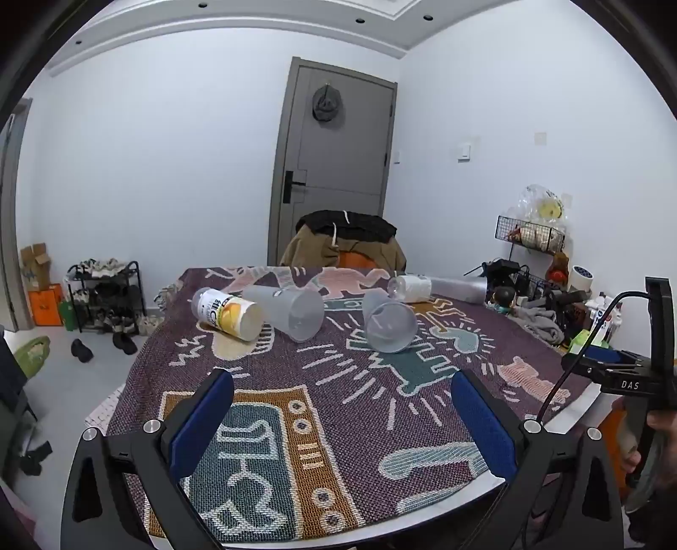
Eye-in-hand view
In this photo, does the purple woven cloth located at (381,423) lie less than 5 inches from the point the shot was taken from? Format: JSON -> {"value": false}
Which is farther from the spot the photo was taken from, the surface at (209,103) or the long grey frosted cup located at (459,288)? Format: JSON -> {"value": "surface at (209,103)"}
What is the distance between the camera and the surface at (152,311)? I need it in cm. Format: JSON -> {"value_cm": 163.5}
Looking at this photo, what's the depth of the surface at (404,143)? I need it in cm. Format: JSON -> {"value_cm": 165.1}
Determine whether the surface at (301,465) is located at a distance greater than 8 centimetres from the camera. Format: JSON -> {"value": true}
